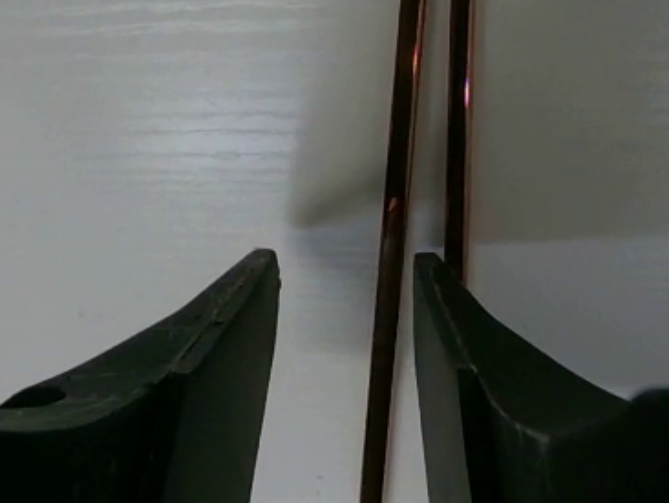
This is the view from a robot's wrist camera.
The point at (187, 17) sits 14 centimetres from the camera.
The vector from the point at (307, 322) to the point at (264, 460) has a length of 5 centimetres.
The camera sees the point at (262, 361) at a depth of 14 centimetres.
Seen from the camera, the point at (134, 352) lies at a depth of 9 centimetres.
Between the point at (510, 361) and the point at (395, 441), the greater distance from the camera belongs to the point at (395, 441).
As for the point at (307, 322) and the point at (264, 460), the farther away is the point at (264, 460).
